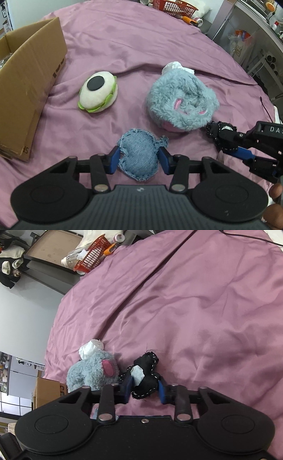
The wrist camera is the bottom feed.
Query: Determine whether the spot at pixel <188, 409> is located at a distance greater than 10 cm from the camera.
Result: No
Query: Determine whether the spot at pixel <156, 406> is located at a distance greater than 10 cm from the camera.
Result: Yes
Query: Determine whether the black pouch at <145, 379> is located at a distance greater than 8.5 cm from the camera.
Result: Yes
Query: Determine whether the spot at pixel <173, 271> is located at a distance greater than 10 cm from the camera.
Result: Yes
Query: Determine whether the spot at pixel <219, 351> is located at a distance greater than 6 cm from the camera.
Result: Yes
Query: Determine whether the spot at pixel <246, 330> is located at a distance greater than 4 cm from the camera.
Result: Yes
Query: Say the depth of the spot at pixel <70, 283>. Answer in cm.
Result: Approx. 64.1 cm
